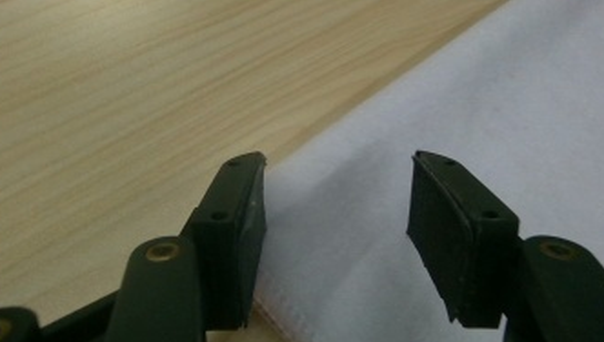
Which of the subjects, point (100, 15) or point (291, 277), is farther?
point (100, 15)

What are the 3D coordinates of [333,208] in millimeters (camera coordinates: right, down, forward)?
(10, 11, 119)

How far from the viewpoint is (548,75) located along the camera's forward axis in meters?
0.186

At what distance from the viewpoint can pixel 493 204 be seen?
0.075 metres

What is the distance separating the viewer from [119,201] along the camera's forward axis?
4.83 inches

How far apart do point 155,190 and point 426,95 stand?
4.37 inches

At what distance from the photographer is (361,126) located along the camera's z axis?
0.472 ft

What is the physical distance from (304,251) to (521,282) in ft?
0.181

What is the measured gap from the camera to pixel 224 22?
0.164 meters

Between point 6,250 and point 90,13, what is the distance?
94 mm

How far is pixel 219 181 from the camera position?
87mm

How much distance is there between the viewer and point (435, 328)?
102 millimetres

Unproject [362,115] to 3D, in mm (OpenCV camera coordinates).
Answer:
(23, -21, 150)

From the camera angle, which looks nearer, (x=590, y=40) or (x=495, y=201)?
(x=495, y=201)

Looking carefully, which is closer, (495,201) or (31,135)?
(495,201)

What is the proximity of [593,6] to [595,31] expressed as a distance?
22 mm

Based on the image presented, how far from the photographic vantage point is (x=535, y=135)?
168 millimetres
